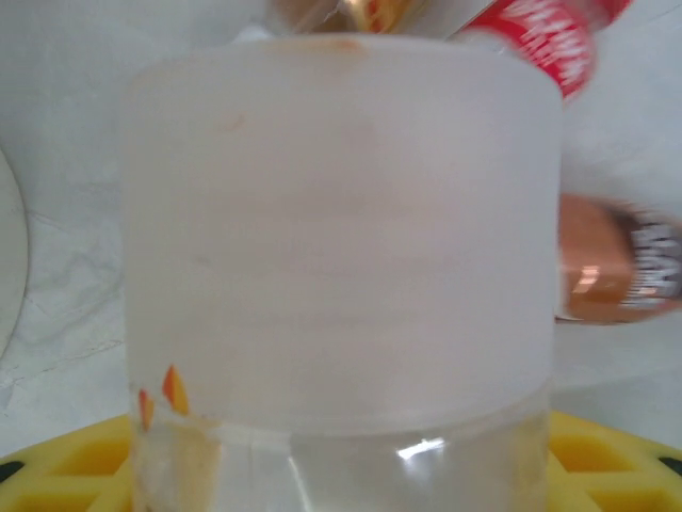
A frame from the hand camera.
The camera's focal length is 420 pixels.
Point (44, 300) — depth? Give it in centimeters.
20.2 centimeters
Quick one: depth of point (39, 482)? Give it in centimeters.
5.8 centimeters
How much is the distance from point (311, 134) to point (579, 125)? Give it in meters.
0.235 meters
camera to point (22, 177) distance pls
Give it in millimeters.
208 millimeters
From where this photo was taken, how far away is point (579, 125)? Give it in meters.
0.234 meters
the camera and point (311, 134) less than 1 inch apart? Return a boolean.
false
